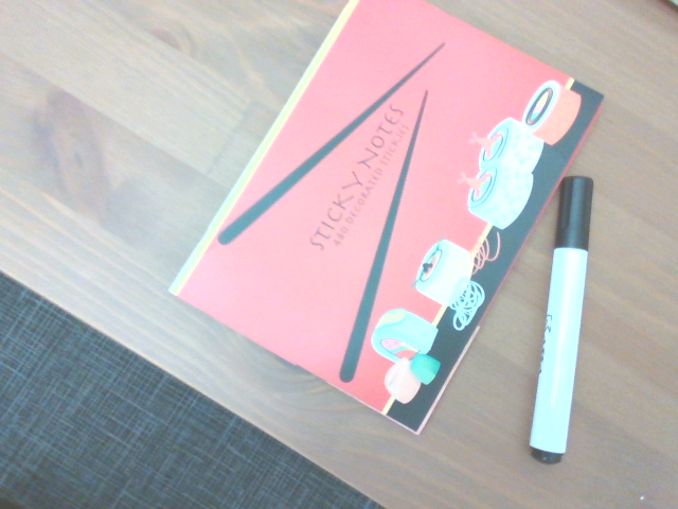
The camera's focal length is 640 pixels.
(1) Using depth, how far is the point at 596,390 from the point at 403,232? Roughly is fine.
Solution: 5 inches
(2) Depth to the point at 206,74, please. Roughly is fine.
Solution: 12 inches
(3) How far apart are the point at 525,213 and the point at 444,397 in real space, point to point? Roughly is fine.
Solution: 4 inches
